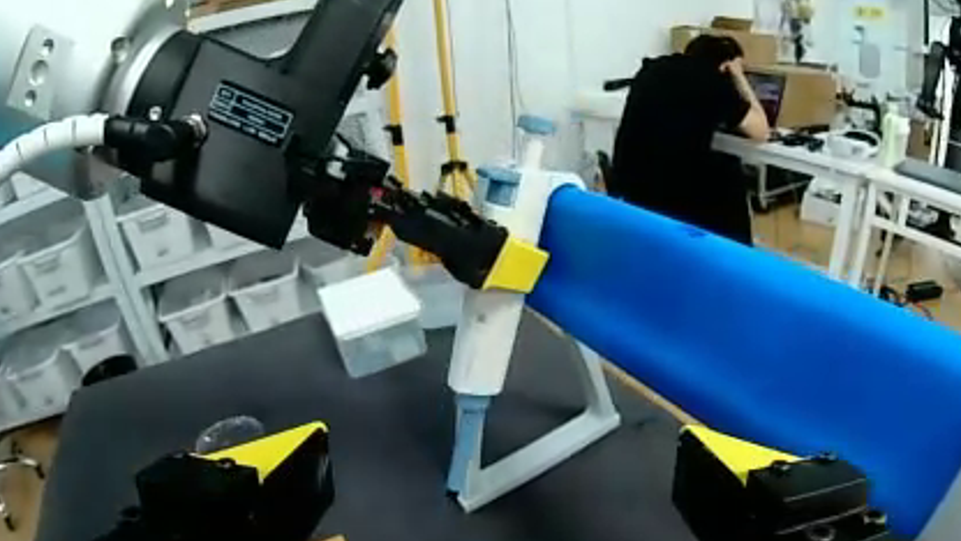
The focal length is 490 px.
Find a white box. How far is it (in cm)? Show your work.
Location: (370, 310)
Endpoints: (333, 336), (419, 303)
Apparent span = √((419 − 333)² + (336 − 303)²) = 92 px
Real span ≈ 10.6 cm
Depth = focal length × real span / apparent span = 490 × 10.6 / 92 = 56.5 cm
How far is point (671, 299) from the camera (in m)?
0.191
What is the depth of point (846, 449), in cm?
12.2
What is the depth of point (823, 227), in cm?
263.4
